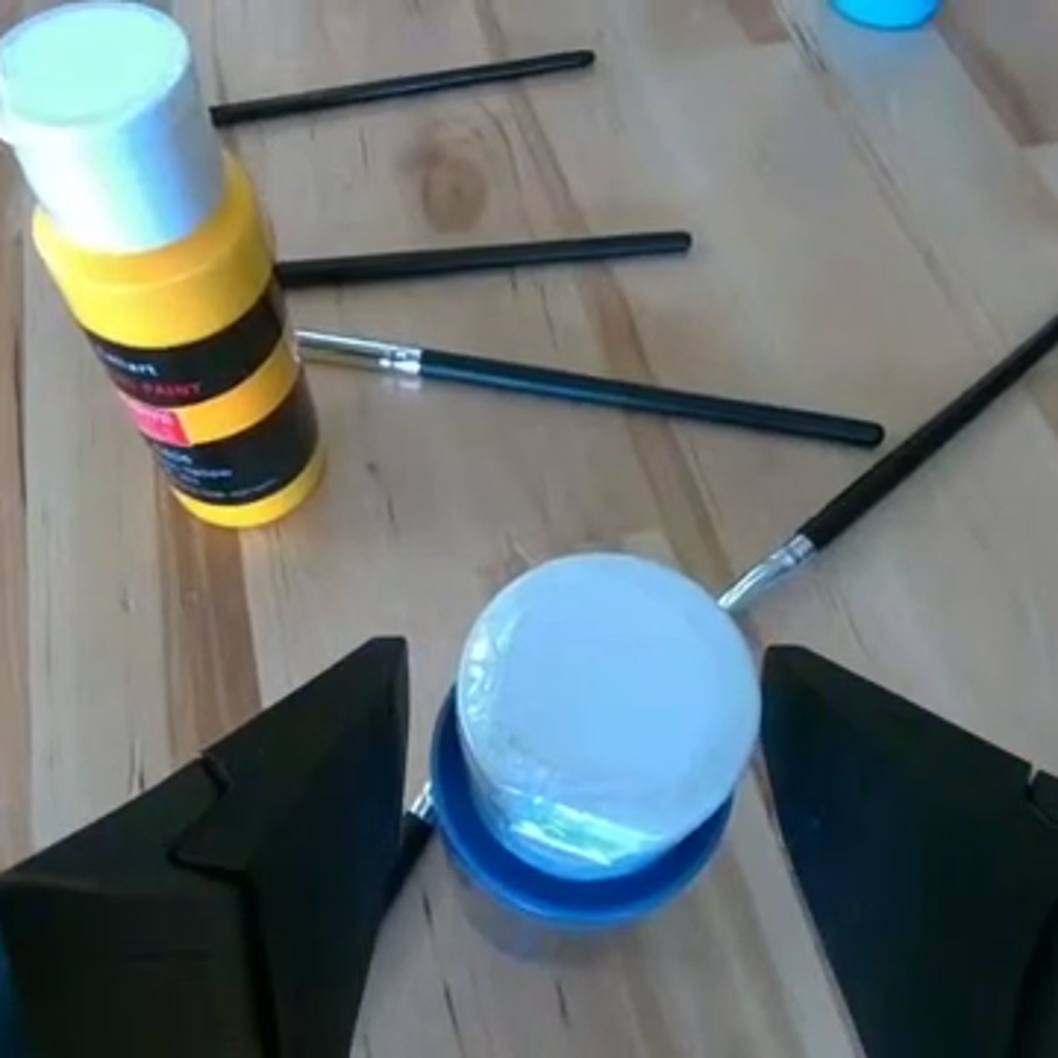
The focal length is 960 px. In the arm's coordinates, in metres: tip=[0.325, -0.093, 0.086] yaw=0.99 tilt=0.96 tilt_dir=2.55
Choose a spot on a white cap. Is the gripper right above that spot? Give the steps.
White cap: pixel (601, 721)
Going straight down, the gripper lands at: (590, 702)
Offset right in the picture ≈ -0.001 m
Offset up in the picture ≈ -0.014 m
Picture right, in the arm's axes = (cos(yaw), sin(yaw)) = (cos(0.99), sin(0.99)) = (0.549, 0.836)
Picture up, in the arm's axes = (-sin(yaw), cos(yaw)) = (-0.836, 0.549)
Move = offset right * picture right + offset up * picture up = -0.001 * (0.549, 0.836) + (-0.014) * (-0.836, 0.549) = (0.011, -0.009) m
Target = tip + move = (0.325, -0.093) + (0.011, -0.009) = (0.336, -0.102) m
Length of the move = sqrt(0.011^2 + (-0.009)^2) = 0.014 m
Lined up (within 0.02 m)? 0.014 < 0.02, so yes
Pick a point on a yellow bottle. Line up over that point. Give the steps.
Yellow bottle: pixel (160, 295)
Going straight down, the gripper lands at: (590, 702)
Offset right in the picture ≈ -0.060 m
Offset up in the picture ≈ 0.062 m
Picture right, in the arm's axes = (cos(yaw), sin(yaw)) = (cos(0.99), sin(0.99)) = (0.549, 0.836)
Picture up, in the arm's axes = (-sin(yaw), cos(yaw)) = (-0.836, 0.549)
Move = offset right * picture right + offset up * picture up = -0.060 * (0.549, 0.836) + 0.062 * (-0.836, 0.549) = (-0.085, -0.016) m
Target = tip + move = (0.325, -0.093) + (-0.085, -0.016) = (0.240, -0.109) m
Length of the move = sqrt((-0.085)^2 + (-0.016)^2) = 0.086 m
Lined up before moving (within 0.02 m)? 0.086 >= 0.02, so no
